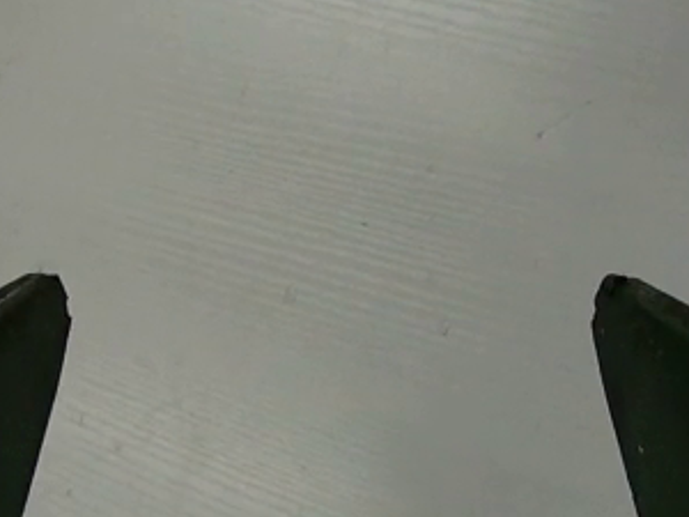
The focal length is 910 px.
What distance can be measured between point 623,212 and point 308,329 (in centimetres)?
10.8

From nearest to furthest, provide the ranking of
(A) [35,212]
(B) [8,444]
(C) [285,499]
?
(B) [8,444] < (C) [285,499] < (A) [35,212]

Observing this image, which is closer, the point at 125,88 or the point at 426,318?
the point at 426,318

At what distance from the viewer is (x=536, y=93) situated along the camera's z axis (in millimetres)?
281

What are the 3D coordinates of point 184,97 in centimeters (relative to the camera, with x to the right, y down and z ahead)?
(-5.6, -5.7, 31.5)

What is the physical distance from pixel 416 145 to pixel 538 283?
5.8 cm

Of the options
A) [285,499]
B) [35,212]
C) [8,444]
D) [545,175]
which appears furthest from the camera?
[35,212]

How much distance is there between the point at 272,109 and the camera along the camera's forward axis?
0.31m

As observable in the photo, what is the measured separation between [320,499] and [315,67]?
14.3cm

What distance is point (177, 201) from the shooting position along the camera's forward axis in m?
0.32

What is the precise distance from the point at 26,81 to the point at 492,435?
21.0 centimetres

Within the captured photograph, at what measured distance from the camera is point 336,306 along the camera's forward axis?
11.92 inches

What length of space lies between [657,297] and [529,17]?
0.563ft

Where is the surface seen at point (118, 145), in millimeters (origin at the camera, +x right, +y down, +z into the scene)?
(-82, -41, 324)

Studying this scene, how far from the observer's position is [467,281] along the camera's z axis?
290 millimetres

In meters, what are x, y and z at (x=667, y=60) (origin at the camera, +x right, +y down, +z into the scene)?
(0.097, -0.059, 0.269)

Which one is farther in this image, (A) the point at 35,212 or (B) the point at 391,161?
(A) the point at 35,212

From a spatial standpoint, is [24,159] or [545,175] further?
[24,159]

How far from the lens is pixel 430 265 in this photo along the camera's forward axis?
0.29 meters

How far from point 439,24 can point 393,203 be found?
60mm

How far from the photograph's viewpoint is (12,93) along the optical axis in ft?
1.10

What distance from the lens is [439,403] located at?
0.29 m

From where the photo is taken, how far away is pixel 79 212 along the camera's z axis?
0.33 meters
